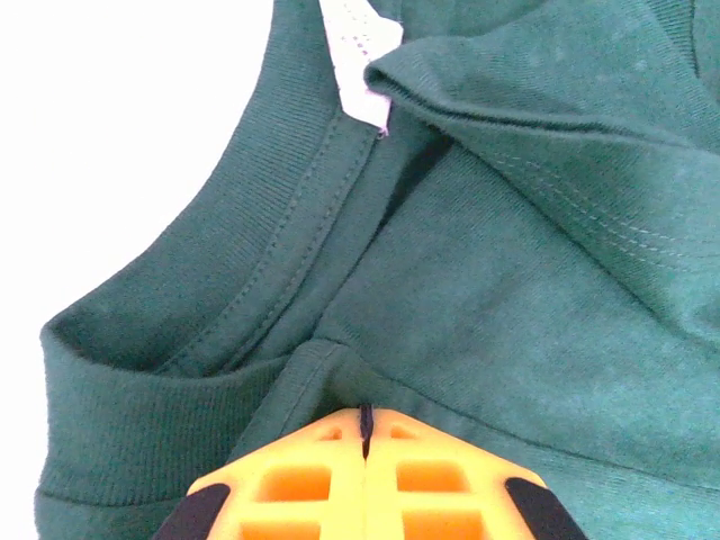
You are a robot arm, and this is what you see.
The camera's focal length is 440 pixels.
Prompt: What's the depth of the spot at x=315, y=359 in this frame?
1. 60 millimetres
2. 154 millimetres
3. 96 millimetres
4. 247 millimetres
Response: 3

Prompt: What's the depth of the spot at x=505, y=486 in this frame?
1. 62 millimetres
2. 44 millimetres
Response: 1

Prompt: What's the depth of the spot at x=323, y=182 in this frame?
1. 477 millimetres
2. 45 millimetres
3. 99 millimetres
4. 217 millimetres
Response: 3

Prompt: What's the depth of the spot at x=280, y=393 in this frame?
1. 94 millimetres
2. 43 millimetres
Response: 1

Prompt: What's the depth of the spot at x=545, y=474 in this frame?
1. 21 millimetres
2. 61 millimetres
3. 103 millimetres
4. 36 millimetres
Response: 3

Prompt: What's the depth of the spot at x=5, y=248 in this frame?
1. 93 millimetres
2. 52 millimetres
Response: 1

